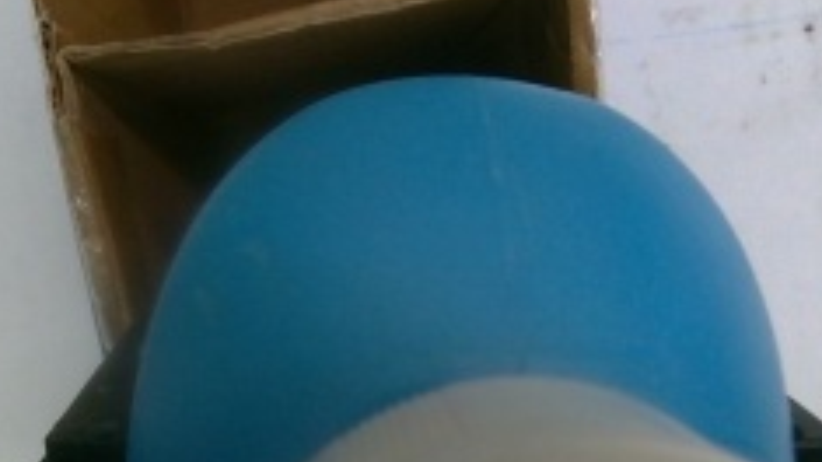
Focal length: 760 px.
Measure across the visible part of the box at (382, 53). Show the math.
Physical span: about 10.2 cm
Edges: (57, 115), (590, 14)
Apparent span = sqrt((590 - 57)^2 + (115 - 14)^2) = 542 px
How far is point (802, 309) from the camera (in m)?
0.32
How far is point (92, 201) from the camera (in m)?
0.15
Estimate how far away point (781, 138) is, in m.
0.30
